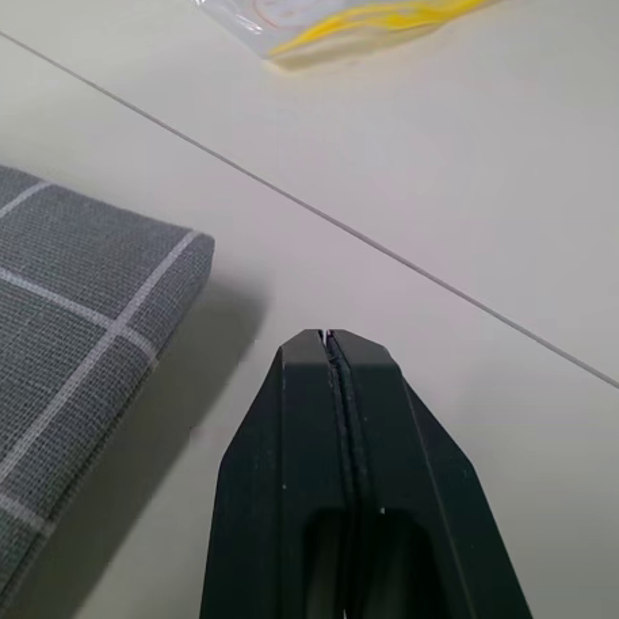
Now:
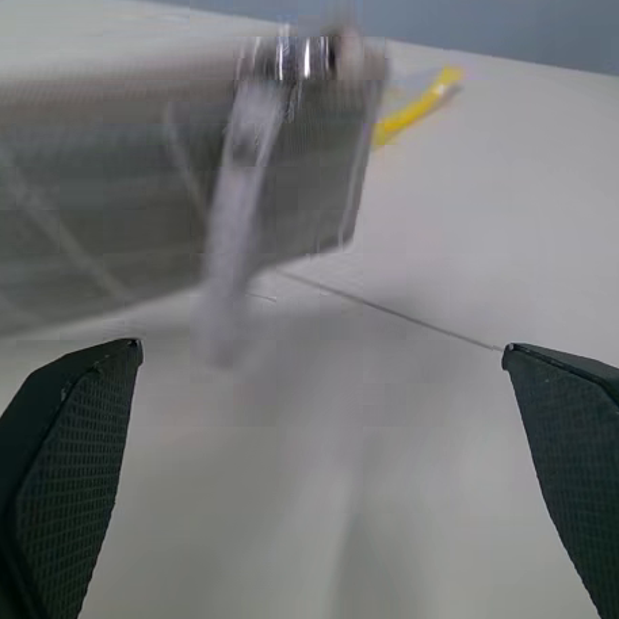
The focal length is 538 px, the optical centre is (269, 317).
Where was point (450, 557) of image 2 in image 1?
out of view
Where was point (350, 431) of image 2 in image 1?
hidden
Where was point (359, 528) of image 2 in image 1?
out of view
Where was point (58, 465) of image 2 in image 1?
on the gripper
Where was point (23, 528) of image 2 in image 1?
on the gripper
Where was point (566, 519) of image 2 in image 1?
on the gripper
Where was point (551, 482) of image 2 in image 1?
on the gripper
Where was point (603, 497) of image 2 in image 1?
on the gripper
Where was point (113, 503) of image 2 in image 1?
on the gripper
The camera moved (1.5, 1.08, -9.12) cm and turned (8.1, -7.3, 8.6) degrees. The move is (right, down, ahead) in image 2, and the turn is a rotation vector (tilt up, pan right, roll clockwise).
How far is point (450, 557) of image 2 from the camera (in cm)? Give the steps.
In image 1: out of view, so can't triangulate
Depth ~ 16.5 cm
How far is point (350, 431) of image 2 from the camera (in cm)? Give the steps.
In image 1: hidden, so can't triangulate
Depth ~ 20.2 cm
